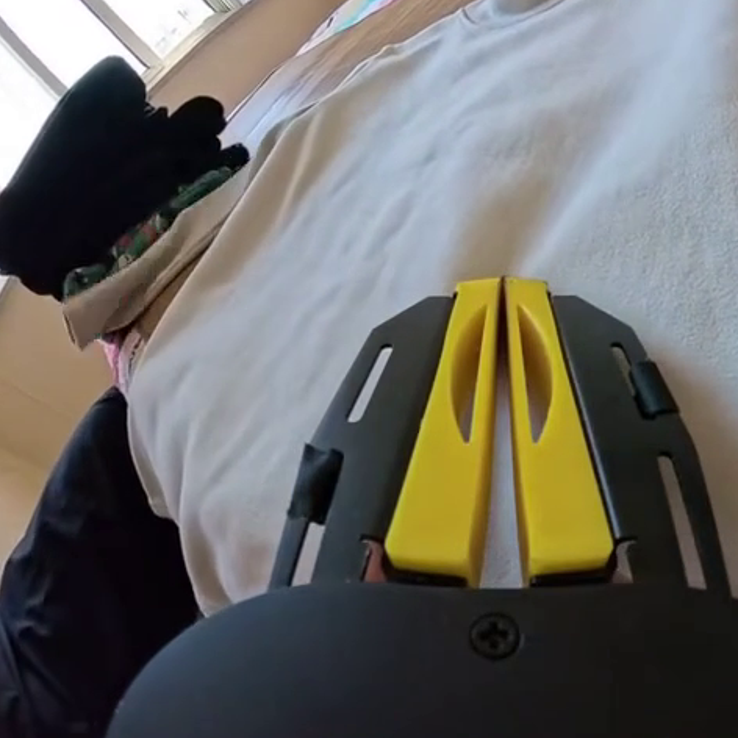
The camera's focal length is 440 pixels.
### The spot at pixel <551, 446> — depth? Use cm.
7.3

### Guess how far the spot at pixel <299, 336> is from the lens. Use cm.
27.0

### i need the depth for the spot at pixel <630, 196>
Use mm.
137

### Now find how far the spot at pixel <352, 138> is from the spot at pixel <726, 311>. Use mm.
365

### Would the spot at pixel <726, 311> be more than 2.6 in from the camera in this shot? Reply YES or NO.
YES

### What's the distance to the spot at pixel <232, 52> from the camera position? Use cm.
156.8

